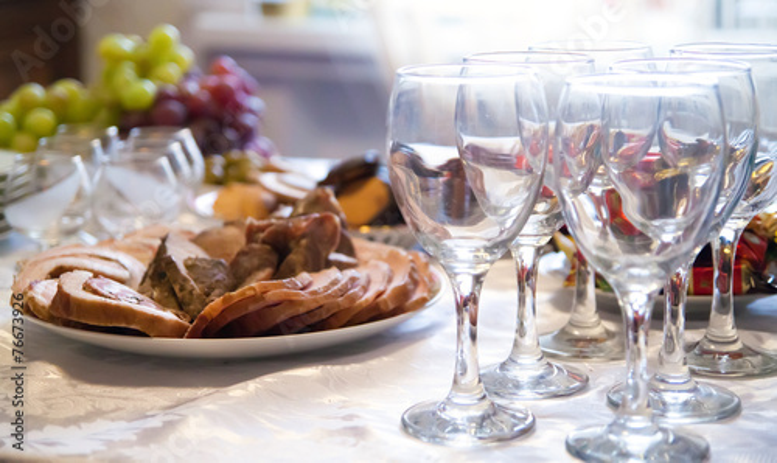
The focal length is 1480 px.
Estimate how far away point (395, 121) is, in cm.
76.6
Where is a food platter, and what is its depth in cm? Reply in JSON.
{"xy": [233, 344], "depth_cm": 87.4}
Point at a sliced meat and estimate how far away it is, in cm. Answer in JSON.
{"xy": [112, 306], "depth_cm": 87.4}
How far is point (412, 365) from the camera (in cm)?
90.6
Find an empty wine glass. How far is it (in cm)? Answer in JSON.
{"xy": [466, 210], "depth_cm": 75.7}
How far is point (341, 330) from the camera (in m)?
0.897
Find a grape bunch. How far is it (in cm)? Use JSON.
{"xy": [212, 109], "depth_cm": 153.3}
